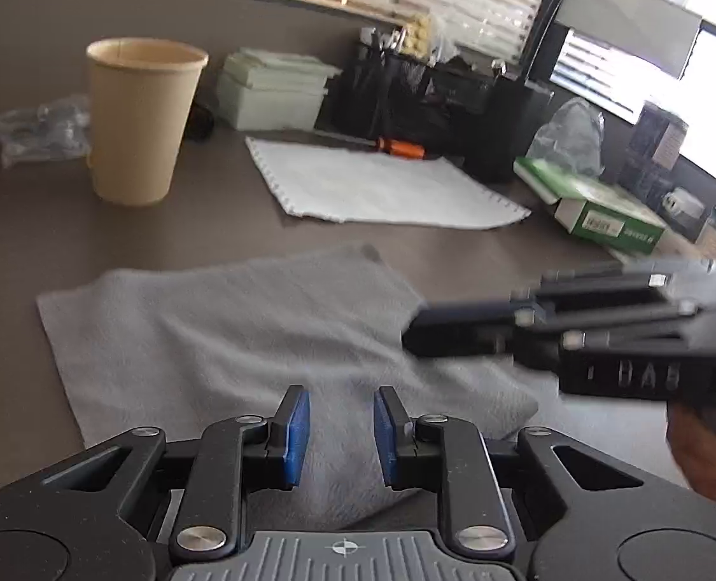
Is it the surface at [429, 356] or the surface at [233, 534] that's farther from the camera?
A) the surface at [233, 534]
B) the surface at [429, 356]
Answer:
B)
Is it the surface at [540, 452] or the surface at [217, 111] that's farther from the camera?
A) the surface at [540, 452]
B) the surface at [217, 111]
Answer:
B)
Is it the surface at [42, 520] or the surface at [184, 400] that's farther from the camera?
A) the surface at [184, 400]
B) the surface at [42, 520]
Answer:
A)
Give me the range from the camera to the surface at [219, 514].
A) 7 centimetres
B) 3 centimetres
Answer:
A)
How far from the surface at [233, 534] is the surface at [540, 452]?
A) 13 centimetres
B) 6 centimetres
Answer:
B)
